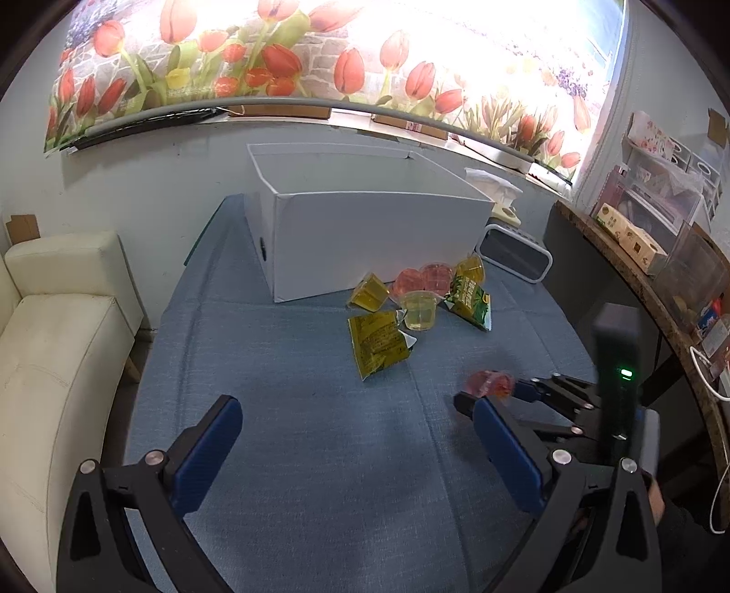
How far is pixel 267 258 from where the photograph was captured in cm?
26.7

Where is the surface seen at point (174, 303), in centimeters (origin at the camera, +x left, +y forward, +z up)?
(19.9, 25.4, 1.3)

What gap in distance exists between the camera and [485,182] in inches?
16.55

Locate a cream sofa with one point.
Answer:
(55, 347)

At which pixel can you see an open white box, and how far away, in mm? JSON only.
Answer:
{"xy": [365, 228], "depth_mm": 265}

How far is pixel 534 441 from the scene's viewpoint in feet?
0.24

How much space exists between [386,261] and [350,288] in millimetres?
51

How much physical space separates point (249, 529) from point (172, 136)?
67.6 centimetres

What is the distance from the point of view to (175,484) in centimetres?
5.6

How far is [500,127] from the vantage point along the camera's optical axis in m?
0.51

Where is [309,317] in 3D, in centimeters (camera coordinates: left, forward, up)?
(5.1, 27.9, -0.3)

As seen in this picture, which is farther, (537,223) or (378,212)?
(537,223)

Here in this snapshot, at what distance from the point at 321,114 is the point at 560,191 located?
28.98 inches

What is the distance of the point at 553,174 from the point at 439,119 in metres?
0.46

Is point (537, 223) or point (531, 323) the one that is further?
point (537, 223)

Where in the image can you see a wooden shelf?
(644, 283)

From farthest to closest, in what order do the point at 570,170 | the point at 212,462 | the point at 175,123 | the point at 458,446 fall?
the point at 570,170 > the point at 175,123 > the point at 458,446 > the point at 212,462

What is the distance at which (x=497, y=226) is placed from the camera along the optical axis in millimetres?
405

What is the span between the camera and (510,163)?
61.9 cm

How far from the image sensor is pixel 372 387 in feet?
0.78
